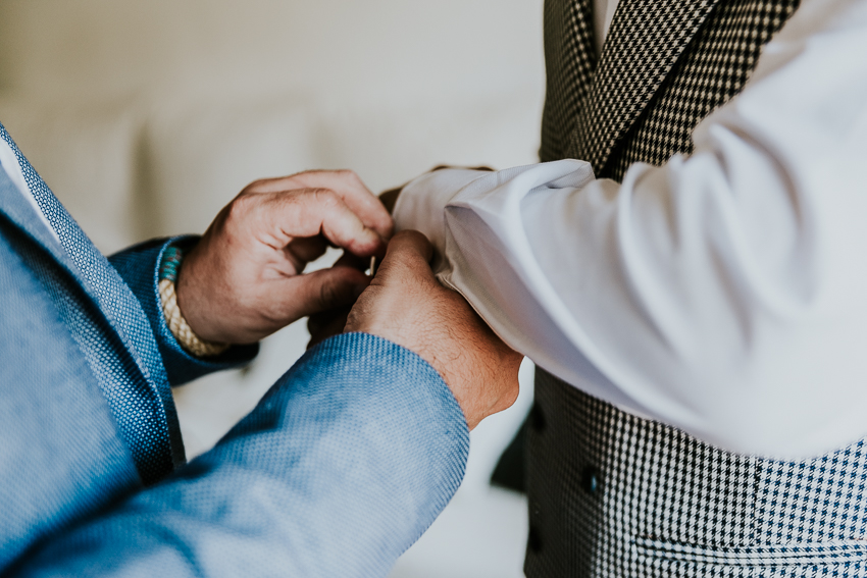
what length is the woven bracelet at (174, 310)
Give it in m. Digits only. 0.079
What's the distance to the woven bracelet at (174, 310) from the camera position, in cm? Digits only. 46.8
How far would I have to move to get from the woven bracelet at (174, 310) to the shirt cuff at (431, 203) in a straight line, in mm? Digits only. 215
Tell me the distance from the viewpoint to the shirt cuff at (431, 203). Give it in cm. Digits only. 38.1
